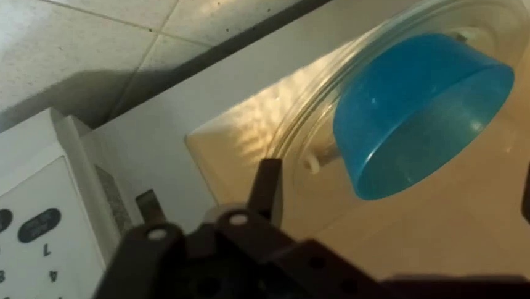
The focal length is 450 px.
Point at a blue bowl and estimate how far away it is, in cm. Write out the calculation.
Position in the image: (424, 97)
Edges: (343, 160), (484, 55)
Size in the image = sqrt((484 - 343)^2 + (160 - 55)^2) = 176 px
True size: about 9.7 cm
Depth = focal length * true size / size in the image = 450 * 9.7 / 176 = 24.8 cm
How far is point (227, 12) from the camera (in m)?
0.251
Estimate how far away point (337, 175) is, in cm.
36.6
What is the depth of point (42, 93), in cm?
22.7
